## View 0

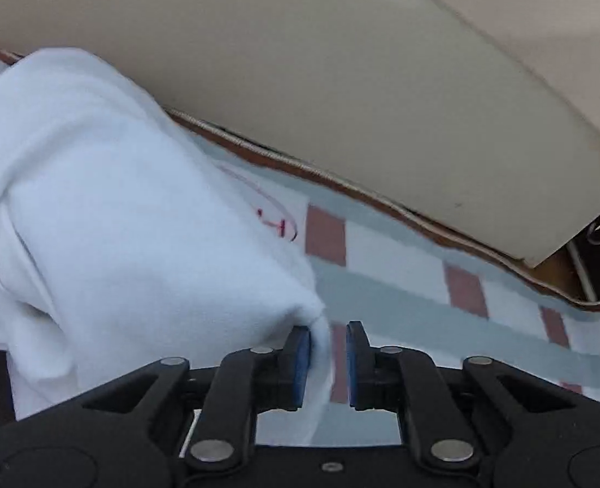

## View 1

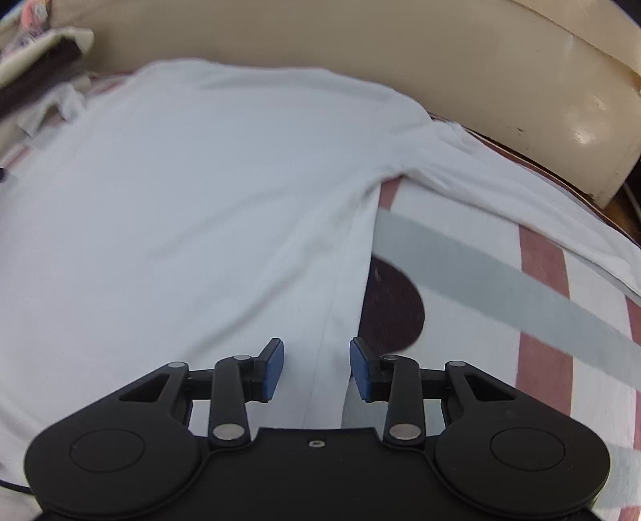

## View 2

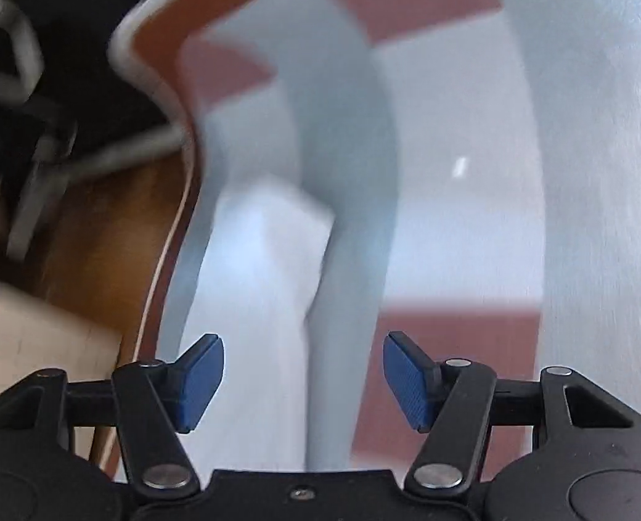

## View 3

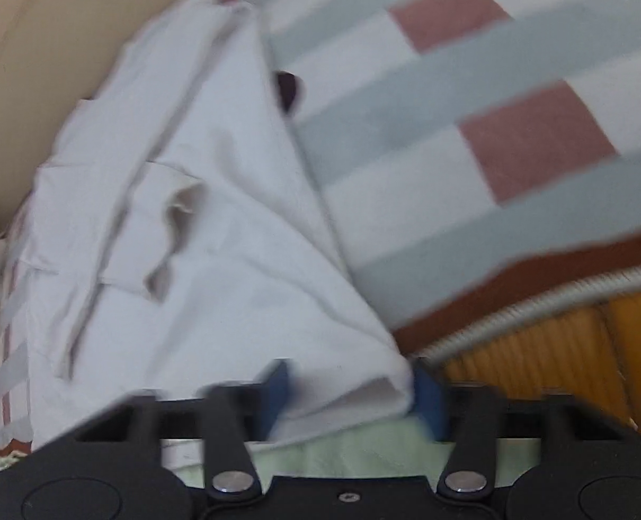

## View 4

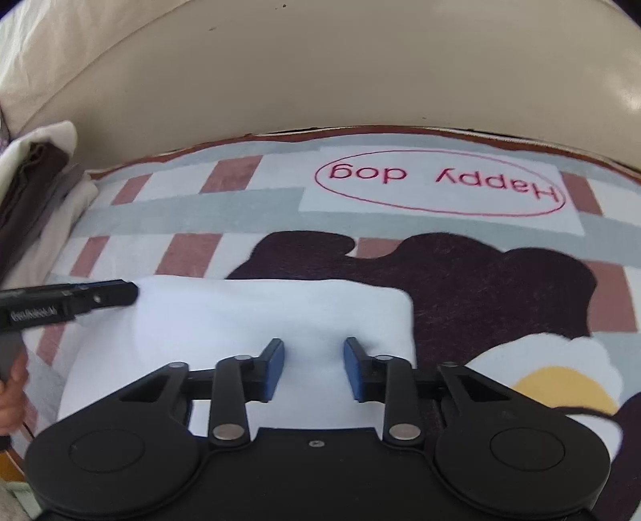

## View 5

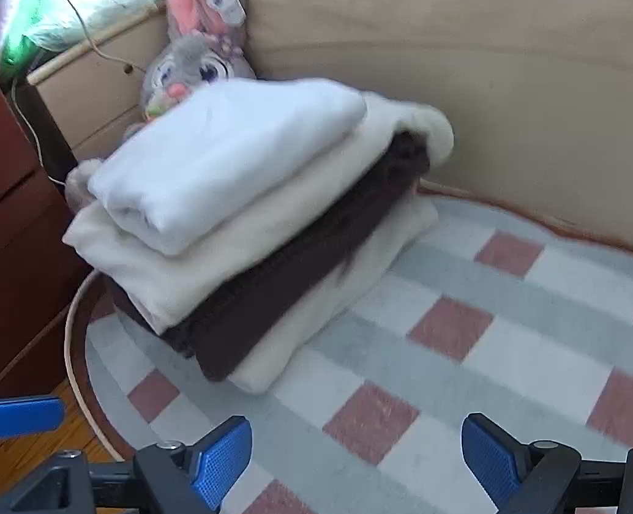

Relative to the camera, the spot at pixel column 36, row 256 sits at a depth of 626mm.
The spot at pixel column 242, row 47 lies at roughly 784mm from the camera.
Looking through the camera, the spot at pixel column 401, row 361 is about 426mm away.
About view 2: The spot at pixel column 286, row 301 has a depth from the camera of 209mm.
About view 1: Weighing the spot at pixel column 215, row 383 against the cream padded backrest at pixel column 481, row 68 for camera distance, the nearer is the spot at pixel column 215, row 383.
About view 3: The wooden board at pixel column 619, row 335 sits 128mm from the camera.
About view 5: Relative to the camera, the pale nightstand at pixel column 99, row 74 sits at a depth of 777mm.
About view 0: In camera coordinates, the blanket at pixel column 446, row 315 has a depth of 350mm.
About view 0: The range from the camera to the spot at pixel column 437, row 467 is 51mm.
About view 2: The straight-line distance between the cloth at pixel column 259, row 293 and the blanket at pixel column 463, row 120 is 128mm.
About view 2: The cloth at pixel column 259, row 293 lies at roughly 213mm from the camera.
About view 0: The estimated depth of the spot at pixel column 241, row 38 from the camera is 335mm.
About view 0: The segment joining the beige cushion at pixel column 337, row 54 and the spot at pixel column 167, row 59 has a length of 166mm.
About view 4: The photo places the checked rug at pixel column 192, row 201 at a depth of 334mm.
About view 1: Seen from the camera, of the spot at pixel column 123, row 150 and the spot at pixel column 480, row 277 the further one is the spot at pixel column 123, row 150.
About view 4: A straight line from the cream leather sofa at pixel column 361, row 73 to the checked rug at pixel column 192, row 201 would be 265mm long.
